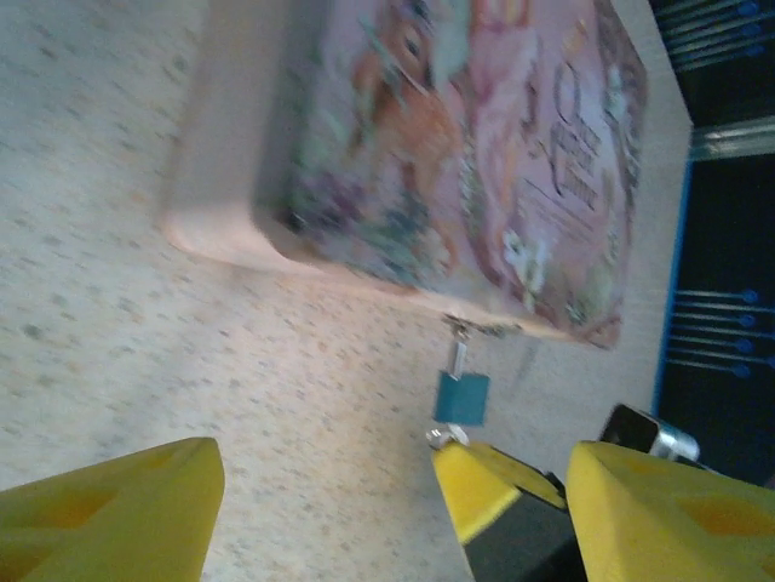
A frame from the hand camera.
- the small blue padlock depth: 216 mm.
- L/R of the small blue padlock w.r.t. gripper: Right.
